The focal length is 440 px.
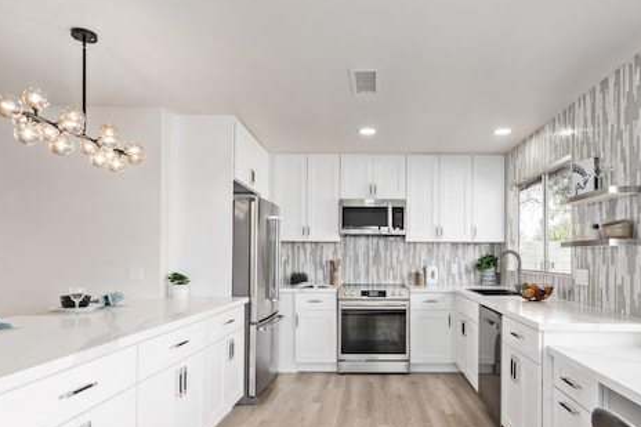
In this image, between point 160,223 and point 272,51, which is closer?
point 272,51

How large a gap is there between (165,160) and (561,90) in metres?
2.98

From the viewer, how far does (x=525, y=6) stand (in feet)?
6.43

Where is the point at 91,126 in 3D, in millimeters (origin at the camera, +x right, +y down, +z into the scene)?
(-1749, -662, 3654)

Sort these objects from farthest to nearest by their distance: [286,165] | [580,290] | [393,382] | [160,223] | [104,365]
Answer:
[286,165] > [393,382] > [160,223] > [580,290] > [104,365]

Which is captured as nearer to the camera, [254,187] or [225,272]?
[225,272]

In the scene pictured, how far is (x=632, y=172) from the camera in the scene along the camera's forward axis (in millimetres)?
2320

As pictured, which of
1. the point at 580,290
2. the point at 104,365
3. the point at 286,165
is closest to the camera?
the point at 104,365

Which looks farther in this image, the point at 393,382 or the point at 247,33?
the point at 393,382

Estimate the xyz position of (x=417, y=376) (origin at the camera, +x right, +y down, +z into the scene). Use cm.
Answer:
(101, 168, 431)

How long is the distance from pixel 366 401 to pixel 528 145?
283cm

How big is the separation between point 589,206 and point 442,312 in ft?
6.56

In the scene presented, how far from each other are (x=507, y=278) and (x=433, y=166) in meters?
1.51

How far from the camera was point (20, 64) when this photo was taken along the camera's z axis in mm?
2935

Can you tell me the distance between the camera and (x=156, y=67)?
283 cm

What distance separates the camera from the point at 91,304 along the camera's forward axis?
113 inches

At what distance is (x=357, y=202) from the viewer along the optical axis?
489cm

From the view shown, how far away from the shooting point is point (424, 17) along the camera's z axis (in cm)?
211

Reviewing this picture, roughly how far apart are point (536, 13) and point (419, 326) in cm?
323

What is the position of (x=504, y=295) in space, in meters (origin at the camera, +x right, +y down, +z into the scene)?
(1.79, 0.79, 4.01)

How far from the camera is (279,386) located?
13.5 ft

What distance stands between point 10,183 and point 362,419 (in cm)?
326

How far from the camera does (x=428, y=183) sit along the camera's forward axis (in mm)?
4872
